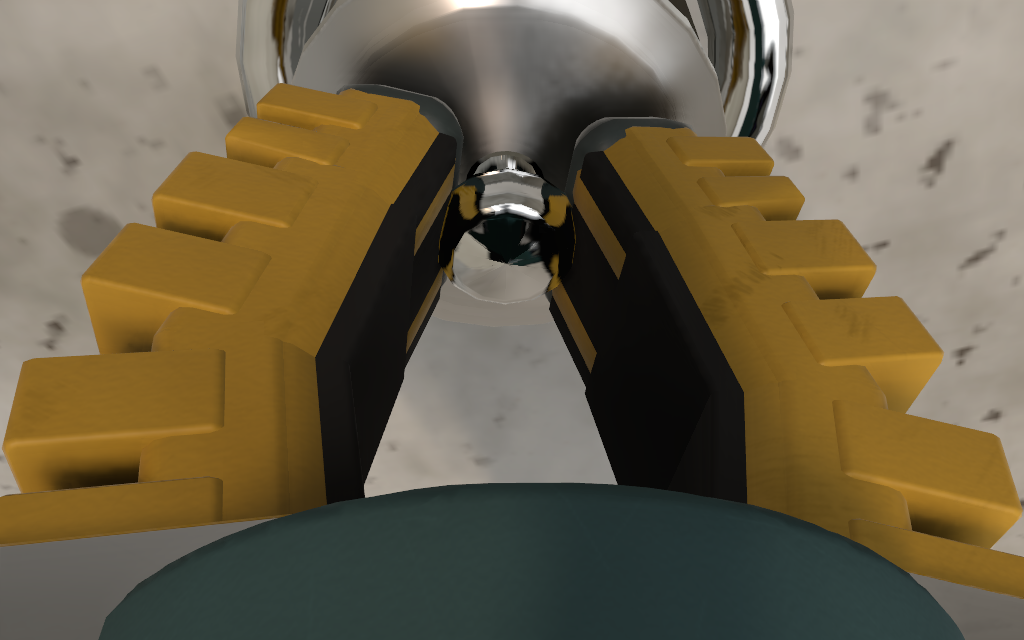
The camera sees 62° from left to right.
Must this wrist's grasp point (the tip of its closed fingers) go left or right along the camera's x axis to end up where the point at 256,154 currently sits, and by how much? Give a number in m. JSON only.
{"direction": "left", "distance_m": 0.029}

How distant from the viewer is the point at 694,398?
86 millimetres

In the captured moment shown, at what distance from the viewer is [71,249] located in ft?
0.544

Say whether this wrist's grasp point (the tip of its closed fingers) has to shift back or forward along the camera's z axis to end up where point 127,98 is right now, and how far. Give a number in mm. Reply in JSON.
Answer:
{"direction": "forward", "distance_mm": 26}

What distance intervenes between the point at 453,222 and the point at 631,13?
0.120ft

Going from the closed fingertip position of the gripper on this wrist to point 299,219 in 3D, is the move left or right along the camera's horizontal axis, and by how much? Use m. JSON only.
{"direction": "left", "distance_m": 0.021}

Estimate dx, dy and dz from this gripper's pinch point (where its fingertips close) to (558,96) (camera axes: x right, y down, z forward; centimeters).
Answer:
(0.7, -2.1, 0.2)

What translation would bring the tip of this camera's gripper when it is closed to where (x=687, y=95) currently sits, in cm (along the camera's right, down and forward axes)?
(2.6, -2.2, 0.4)

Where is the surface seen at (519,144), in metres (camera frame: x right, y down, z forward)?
(0.001, -0.026, 0.124)

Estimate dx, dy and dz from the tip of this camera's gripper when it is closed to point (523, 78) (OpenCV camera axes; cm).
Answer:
(0.2, -2.3, 0.0)

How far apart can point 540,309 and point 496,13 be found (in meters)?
0.054

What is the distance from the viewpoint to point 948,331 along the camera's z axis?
0.186 metres

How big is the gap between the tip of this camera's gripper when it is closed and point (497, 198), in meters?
0.009

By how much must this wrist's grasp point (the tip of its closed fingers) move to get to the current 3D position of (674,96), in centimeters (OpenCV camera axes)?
(2.4, -2.1, 0.3)

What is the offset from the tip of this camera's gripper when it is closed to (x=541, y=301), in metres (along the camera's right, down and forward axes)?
(0.006, 0.007, 0.030)

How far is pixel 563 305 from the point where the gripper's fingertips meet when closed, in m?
0.013

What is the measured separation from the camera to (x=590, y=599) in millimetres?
42

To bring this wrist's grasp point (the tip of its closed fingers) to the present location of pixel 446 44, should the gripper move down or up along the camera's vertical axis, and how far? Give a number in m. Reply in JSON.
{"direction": "up", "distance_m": 0.027}

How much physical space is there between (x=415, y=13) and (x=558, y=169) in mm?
30

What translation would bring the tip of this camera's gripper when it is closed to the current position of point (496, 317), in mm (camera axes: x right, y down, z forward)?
(-2, 10, 34)
